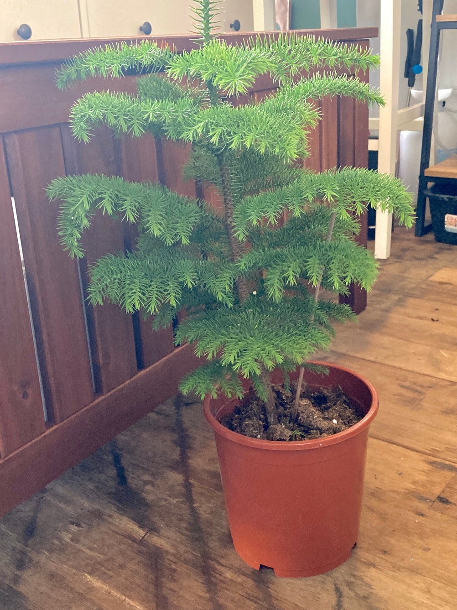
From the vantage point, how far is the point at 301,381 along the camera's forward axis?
0.94 meters

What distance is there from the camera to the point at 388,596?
0.87 metres

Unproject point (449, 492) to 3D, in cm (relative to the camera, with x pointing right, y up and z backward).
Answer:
(34, -29, -105)

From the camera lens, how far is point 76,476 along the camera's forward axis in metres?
1.16

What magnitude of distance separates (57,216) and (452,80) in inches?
77.6

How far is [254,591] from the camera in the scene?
0.90m

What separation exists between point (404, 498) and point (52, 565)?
0.51m

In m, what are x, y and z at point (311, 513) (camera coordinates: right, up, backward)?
(0.10, -0.26, -0.87)

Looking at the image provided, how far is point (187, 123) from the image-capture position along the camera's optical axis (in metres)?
0.71

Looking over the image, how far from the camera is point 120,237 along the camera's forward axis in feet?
3.59

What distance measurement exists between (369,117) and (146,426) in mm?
1342

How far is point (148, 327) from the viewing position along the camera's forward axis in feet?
4.02

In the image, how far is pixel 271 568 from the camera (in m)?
0.93

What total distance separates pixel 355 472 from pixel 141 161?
1.90ft

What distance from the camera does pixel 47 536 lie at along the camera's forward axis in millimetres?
1020

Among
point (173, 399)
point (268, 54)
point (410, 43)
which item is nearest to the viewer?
point (268, 54)

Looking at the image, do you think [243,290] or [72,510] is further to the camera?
[72,510]

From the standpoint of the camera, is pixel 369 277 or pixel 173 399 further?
pixel 173 399

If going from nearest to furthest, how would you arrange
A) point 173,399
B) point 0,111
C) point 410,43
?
1. point 0,111
2. point 173,399
3. point 410,43

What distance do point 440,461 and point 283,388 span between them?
33 centimetres

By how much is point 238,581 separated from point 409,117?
5.21ft

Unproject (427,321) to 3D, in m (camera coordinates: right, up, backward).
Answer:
(0.48, -0.04, -1.64)

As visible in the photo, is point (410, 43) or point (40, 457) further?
point (410, 43)
